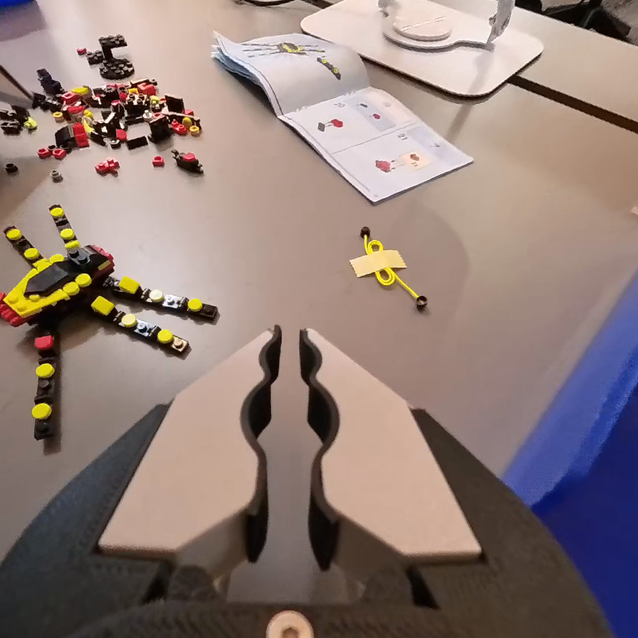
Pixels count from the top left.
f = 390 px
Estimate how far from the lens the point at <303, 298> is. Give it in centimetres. 24.5 cm.
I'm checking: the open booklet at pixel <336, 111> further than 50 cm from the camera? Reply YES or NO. NO.
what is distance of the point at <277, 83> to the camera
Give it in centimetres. 36.8 cm.
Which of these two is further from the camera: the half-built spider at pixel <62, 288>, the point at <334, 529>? The half-built spider at pixel <62, 288>.
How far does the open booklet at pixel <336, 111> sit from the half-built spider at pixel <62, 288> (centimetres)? 27.4 cm.
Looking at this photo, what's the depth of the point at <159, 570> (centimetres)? 5.5 cm.
